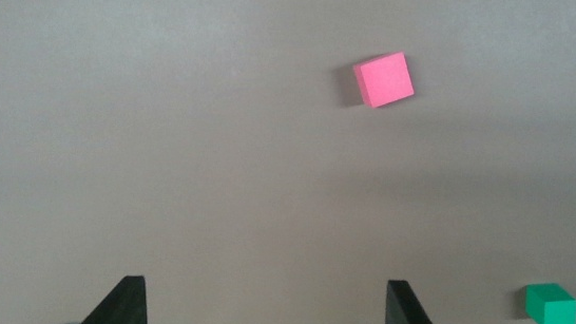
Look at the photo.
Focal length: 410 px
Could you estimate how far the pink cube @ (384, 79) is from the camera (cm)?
54.4
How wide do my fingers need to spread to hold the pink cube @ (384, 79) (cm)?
6.5
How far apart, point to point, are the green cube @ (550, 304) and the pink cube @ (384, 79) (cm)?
43.7
